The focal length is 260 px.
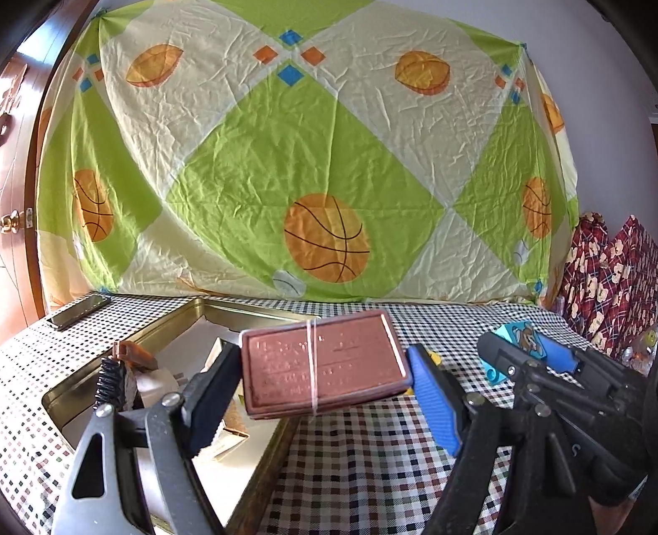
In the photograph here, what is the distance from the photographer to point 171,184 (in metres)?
0.39

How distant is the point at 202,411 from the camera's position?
0.216 feet

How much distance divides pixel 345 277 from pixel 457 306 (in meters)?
0.26

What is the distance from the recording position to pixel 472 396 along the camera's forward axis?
69mm

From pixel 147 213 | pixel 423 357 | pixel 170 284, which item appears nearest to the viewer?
pixel 423 357

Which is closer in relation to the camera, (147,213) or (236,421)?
(236,421)

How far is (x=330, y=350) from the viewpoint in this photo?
4.19 inches

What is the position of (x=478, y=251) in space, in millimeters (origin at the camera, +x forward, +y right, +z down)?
(488, 325, -37)

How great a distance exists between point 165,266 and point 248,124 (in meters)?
0.31

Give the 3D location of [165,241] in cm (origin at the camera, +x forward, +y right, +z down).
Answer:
(42.3, -31.7, -5.3)

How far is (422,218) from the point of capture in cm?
45.7

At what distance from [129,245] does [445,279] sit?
65.7 centimetres

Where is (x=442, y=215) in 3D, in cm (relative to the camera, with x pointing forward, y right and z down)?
(46.1, 22.3, -10.4)

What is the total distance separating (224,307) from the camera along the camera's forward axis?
34.2cm

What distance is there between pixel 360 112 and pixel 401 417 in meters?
0.46

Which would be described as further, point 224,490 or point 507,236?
point 507,236

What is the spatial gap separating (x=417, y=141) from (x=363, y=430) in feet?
1.53

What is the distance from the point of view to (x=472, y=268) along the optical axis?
49.5cm

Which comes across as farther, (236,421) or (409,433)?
(409,433)

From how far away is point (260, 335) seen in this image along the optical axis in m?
0.11

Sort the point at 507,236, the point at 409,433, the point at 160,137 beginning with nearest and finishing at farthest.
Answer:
the point at 409,433, the point at 160,137, the point at 507,236

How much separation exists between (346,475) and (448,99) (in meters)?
0.62

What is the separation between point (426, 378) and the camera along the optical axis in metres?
0.09
